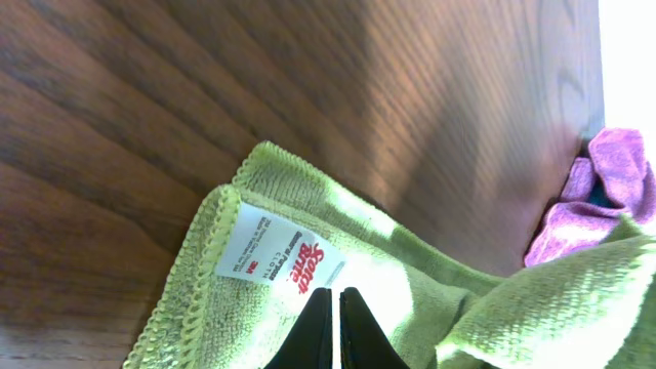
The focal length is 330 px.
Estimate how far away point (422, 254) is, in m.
0.177
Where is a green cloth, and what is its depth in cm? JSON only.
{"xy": [233, 333], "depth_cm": 10.6}
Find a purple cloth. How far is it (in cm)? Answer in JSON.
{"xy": [579, 223], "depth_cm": 35.9}
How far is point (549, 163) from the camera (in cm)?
34.0
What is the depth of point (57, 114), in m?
0.072
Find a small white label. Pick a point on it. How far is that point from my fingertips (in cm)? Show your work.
Where the fingertips would meet: at (327, 303), depth: about 9.5 cm
Small white label: at (277, 252), depth: about 10.8 cm
Ahead = object depth - fingertip depth = 10.8 - 9.5 = 1.3 cm
Right of the fingertips: about -1.6 cm
Down from the fingertips: about -1.2 cm
Distance = sqrt(ahead^2 + right^2 + down^2) = sqrt(1.3^2 + (-1.6)^2 + (-1.2)^2) = 2.4 cm
